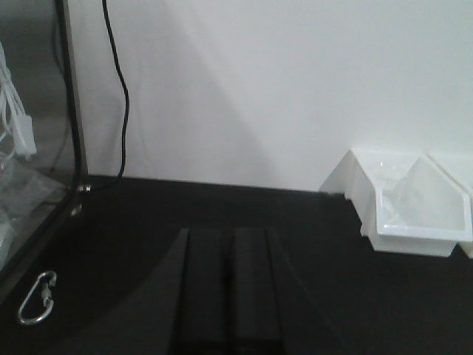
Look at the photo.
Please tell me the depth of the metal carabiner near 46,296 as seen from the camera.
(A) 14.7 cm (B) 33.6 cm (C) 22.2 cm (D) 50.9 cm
(D) 50.9 cm
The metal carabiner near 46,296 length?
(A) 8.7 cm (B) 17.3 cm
(A) 8.7 cm
